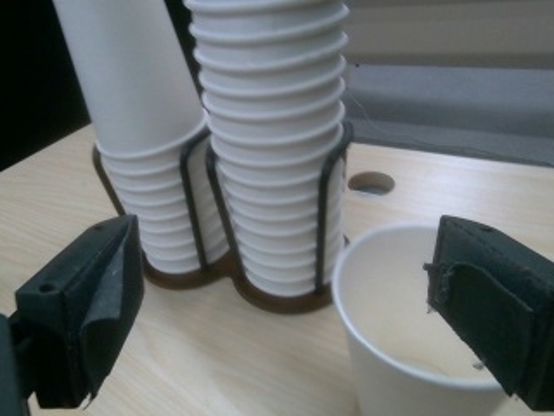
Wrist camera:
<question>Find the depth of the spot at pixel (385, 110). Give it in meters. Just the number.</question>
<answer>1.929</answer>
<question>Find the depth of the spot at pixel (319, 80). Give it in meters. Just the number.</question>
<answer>0.203</answer>
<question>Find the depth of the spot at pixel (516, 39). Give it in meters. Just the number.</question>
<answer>1.338</answer>
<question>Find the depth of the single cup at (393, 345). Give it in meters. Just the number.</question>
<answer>0.256</answer>
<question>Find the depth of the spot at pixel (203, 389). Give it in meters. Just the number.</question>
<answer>0.253</answer>
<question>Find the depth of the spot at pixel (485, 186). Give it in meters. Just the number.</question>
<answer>0.388</answer>
